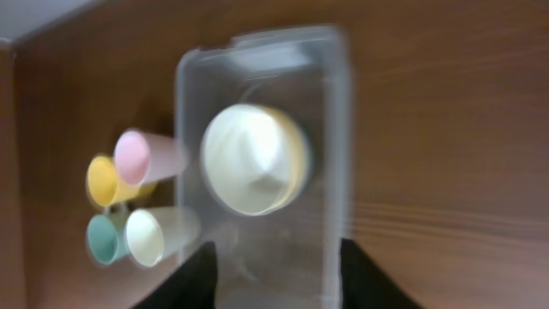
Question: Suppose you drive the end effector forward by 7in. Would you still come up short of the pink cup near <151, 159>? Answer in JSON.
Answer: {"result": true}

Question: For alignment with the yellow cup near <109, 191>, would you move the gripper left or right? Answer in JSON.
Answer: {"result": "left"}

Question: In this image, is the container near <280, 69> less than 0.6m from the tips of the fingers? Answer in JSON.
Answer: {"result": true}

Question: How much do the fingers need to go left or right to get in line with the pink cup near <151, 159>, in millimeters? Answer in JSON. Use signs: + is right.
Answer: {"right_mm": -164}

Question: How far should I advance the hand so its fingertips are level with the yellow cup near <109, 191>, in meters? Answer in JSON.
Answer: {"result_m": 0.306}

